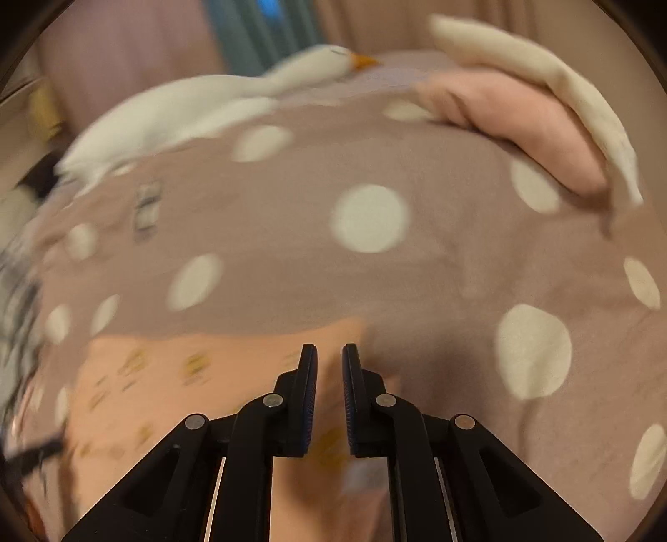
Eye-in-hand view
[request] Please estimate how far the white goose plush at pixel (200, 109) lies from pixel (229, 95).
[reply] ~0.079 m
[request] the bedspread at pixel (417, 284) vs pixel (501, 335), which is further away
[reply] the bedspread at pixel (417, 284)
[request] Looking at this photo, what's the depth of pixel (400, 272)?
[reply] ~0.211 m
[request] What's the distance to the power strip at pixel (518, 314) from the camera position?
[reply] not in this picture
[request] What's the range from the camera to pixel (346, 202)?
[reply] ~0.249 m
